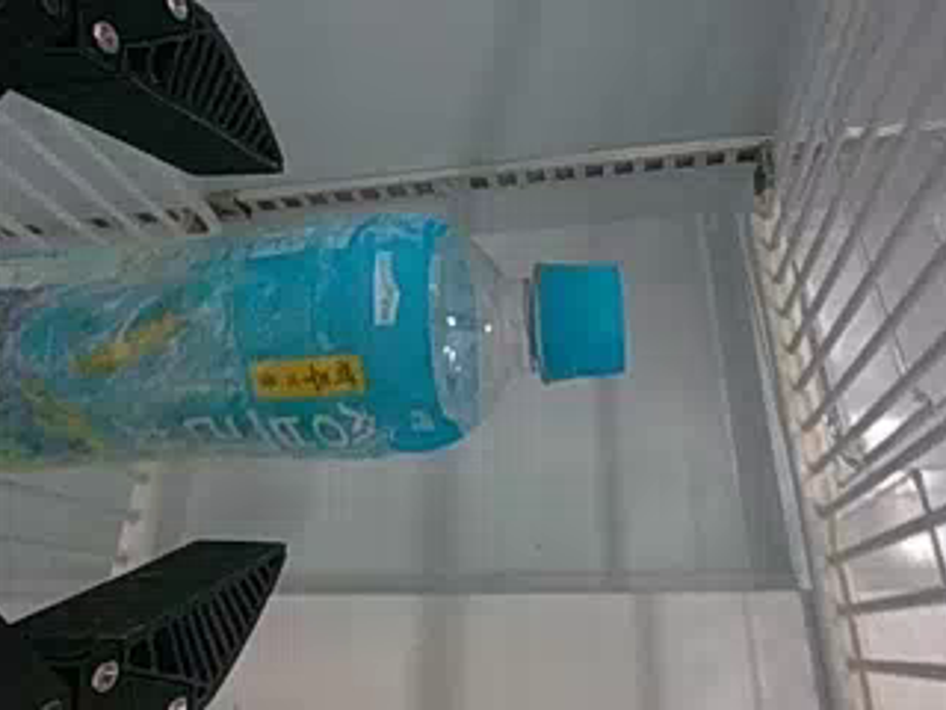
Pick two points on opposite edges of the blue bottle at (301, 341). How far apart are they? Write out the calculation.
Physical span: about 5.9 cm
Opposite edges: (299, 228), (305, 455)
Apparent span = sqrt((305 - 299)^2 + (455 - 228)^2) = 227 px
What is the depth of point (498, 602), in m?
0.26
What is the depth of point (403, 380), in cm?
15.2
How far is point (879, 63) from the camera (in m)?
0.18
